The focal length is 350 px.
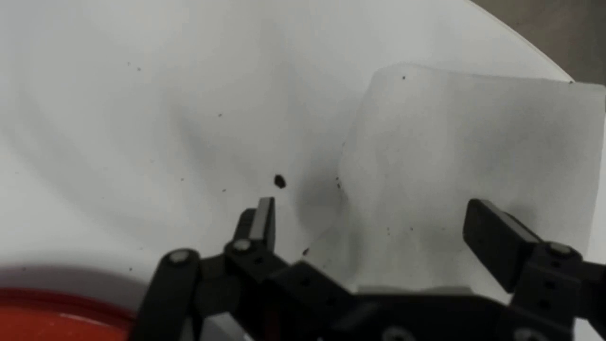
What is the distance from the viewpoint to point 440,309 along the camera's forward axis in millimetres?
92

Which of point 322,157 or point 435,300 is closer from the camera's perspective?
point 435,300

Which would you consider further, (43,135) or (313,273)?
(43,135)

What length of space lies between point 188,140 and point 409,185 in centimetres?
11.5

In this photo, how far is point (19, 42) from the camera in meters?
0.15

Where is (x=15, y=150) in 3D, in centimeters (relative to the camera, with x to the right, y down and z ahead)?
(-13.1, -0.9, 15.8)

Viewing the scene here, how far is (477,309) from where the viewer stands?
91 millimetres

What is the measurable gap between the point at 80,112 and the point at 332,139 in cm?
12.0

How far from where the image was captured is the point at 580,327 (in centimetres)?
21.5

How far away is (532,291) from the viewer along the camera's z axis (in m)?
0.09

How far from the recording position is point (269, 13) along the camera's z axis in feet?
0.55

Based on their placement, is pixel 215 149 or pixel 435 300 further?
pixel 215 149

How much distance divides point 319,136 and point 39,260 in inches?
5.85

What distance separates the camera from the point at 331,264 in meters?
0.18

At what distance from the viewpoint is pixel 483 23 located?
7.33 inches

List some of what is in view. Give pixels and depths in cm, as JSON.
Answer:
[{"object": "red plate", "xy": [52, 319], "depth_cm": 14.5}, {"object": "tea towel", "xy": [440, 142], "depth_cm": 18.4}, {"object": "table", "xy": [189, 119], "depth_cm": 16.8}]

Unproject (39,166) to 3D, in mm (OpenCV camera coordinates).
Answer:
(-122, -2, 161)

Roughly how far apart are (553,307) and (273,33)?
0.15 metres
